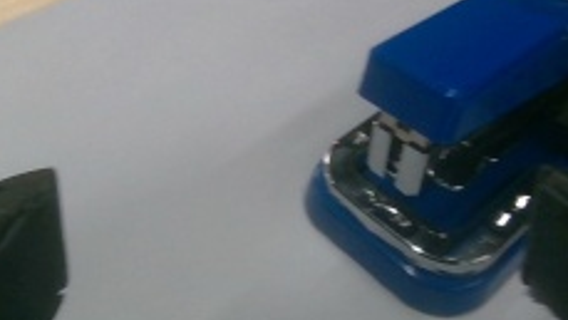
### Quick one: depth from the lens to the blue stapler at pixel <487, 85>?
The camera is 4.5 inches from the blue stapler at pixel <487, 85>.

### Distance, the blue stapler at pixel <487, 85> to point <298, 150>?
Estimated: 3.0 inches.

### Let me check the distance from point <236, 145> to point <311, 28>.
It's about 2.8 inches.

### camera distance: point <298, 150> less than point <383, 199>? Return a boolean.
false

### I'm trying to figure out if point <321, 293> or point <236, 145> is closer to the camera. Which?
Point <321, 293> is closer.

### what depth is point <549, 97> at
Roughly 5.8 inches.

